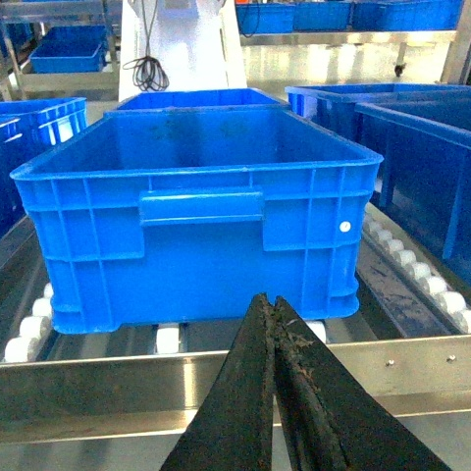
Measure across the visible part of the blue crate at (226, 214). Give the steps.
True span ~ 29.2 cm
Edges: (35, 226), (364, 206)
Span in pixels = sqrt((364 - 35)**2 + (226 - 206)**2) = 330 px
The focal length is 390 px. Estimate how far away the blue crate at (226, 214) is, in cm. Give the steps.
Depth = focal length * true span / span in pixels = 390 * 29.2 / 330 = 34.5 cm
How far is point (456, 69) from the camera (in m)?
1.065
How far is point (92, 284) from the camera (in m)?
0.369
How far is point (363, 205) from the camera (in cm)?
35.3
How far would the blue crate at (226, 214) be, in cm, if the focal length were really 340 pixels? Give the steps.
Depth = focal length * true span / span in pixels = 340 * 29.2 / 330 = 30.1 cm
